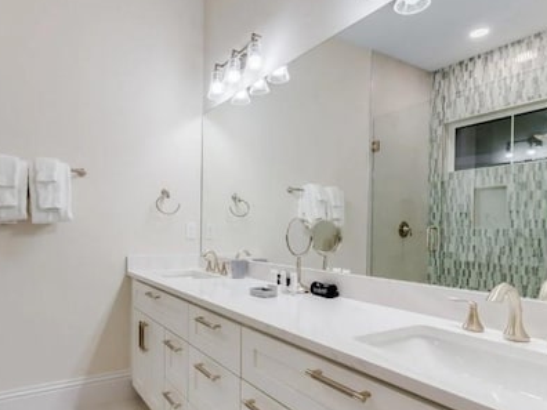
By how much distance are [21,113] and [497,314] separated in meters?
2.38

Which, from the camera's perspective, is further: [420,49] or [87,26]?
[87,26]

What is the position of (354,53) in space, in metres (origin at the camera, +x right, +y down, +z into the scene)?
(0.32, -0.63, 1.72)

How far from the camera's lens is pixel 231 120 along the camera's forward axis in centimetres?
250

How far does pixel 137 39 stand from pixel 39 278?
164 centimetres

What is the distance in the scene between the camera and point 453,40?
4.50 feet

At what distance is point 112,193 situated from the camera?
2311 mm

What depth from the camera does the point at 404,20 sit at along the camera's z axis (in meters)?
1.52

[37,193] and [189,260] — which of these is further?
[189,260]

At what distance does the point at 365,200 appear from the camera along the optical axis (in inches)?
64.7

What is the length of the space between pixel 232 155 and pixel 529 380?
75.1 inches

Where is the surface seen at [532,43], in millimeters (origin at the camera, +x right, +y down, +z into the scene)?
(676, -425, 1157)

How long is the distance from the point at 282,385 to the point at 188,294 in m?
0.64

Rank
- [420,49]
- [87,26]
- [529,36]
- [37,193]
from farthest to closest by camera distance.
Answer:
[87,26] → [37,193] → [420,49] → [529,36]

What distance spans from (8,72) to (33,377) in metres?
1.75

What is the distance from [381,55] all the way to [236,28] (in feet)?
3.95

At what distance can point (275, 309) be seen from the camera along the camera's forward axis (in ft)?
4.27

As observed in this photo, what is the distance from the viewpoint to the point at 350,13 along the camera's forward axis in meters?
1.71

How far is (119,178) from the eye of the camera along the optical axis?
2.34 metres

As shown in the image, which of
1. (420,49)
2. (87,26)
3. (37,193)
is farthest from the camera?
(87,26)

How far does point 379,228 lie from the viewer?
5.16 ft

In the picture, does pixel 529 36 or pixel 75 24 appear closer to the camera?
pixel 529 36

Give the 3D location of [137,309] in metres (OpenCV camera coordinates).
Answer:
(-0.83, 0.63, 2.17)
